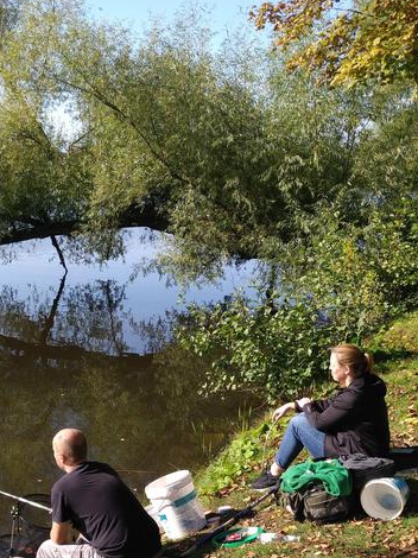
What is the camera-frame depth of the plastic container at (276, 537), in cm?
487.5
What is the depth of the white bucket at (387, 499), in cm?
480.5
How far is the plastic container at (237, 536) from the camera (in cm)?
505.1
